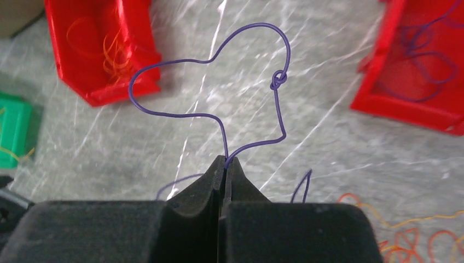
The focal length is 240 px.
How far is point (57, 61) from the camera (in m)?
0.321
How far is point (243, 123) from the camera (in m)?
0.344
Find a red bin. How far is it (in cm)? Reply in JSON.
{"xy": [100, 28], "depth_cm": 39.1}
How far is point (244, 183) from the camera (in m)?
0.096
